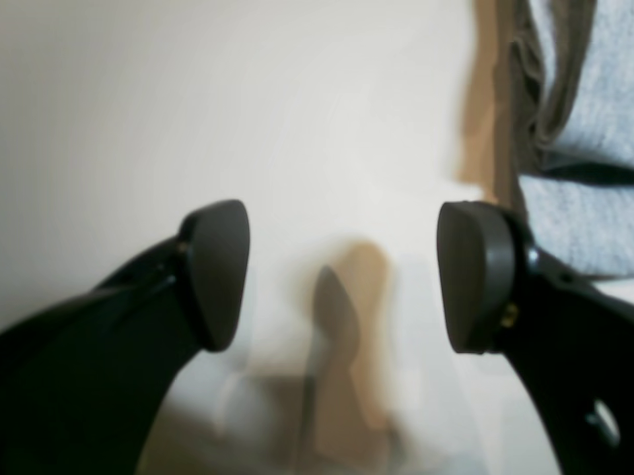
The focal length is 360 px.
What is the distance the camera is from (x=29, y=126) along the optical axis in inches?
9.79

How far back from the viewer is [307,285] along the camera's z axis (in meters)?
0.17

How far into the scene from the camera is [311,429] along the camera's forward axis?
0.517ft

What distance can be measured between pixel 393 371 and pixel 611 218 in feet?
0.33

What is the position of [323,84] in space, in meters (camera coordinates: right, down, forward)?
(0.004, -0.077, 0.182)

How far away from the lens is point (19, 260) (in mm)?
231

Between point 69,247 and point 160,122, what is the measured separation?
3.55 inches

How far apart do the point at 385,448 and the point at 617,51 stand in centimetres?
16.3

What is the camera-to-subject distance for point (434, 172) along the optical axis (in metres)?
0.15

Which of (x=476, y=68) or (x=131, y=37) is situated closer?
(x=476, y=68)

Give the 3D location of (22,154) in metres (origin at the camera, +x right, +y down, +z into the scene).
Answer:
(-0.186, -0.053, 0.246)

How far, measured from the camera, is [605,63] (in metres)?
0.10

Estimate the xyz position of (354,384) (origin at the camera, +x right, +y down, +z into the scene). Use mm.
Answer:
(17, 64, 153)

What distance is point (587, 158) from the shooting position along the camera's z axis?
10.7 centimetres

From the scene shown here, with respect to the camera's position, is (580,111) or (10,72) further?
(10,72)

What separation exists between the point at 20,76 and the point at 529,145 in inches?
12.52

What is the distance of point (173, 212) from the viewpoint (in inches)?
7.95

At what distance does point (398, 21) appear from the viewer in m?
0.17

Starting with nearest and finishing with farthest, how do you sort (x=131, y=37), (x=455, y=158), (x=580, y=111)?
(x=580, y=111)
(x=455, y=158)
(x=131, y=37)

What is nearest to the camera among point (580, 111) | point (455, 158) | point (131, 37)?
point (580, 111)

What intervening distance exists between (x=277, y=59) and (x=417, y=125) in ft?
0.28

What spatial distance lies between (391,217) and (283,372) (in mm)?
87

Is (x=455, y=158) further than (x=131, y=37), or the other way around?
(x=131, y=37)
